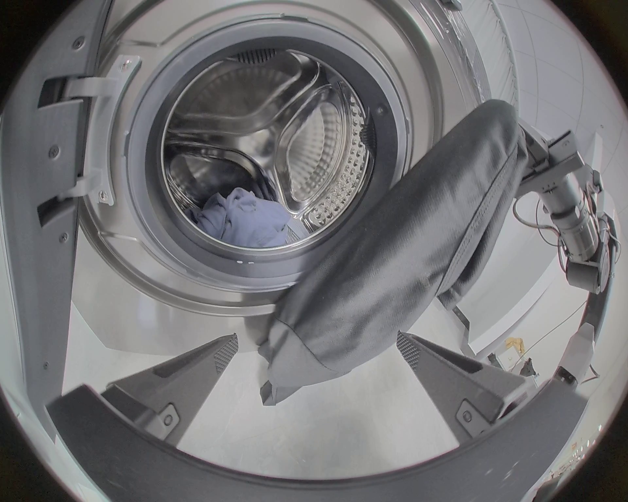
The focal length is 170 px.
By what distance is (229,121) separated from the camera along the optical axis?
0.966ft

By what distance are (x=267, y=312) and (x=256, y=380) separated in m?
0.25

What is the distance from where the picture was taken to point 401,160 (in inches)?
7.61

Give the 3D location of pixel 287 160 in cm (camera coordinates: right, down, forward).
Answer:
(-6.8, -23.9, 41.5)

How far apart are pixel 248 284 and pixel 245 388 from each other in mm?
333

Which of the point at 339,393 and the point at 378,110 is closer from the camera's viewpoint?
the point at 378,110

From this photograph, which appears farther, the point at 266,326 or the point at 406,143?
the point at 266,326

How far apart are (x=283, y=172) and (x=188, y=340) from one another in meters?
0.46

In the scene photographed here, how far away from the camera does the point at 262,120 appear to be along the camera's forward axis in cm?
31.7

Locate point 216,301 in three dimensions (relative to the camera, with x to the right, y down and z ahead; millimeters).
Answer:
(-149, 79, 232)

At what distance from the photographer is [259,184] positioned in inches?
17.11

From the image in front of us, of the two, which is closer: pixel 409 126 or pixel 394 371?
pixel 409 126

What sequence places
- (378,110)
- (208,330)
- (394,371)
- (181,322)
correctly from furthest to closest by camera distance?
1. (394,371)
2. (208,330)
3. (181,322)
4. (378,110)

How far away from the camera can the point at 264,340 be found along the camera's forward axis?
1.296 ft

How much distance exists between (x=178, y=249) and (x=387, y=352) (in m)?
0.92

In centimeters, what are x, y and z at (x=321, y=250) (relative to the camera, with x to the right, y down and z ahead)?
(1.4, 0.0, 31.0)

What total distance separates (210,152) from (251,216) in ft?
0.64

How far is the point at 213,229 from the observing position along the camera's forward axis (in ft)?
1.09

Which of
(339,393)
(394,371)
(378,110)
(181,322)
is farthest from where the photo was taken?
(394,371)

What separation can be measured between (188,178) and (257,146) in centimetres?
19.7

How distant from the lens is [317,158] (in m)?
0.46

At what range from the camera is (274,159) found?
39.1 cm

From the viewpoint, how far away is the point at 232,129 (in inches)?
12.11
